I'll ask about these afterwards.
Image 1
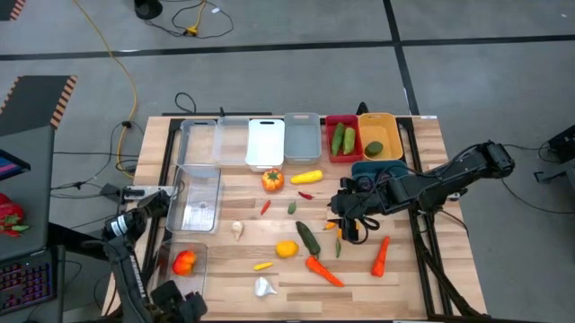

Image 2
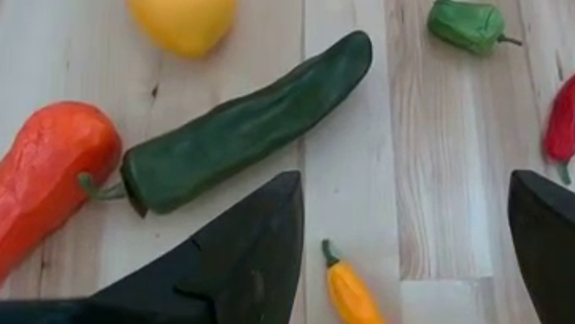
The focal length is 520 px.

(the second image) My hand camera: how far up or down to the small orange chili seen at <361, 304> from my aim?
To line the gripper up with the small orange chili seen at <361, 304> in its own frame, it must move 4.0 in down.
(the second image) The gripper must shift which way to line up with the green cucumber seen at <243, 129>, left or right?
To bring the tool in line with the green cucumber seen at <243, 129>, nudge it left.
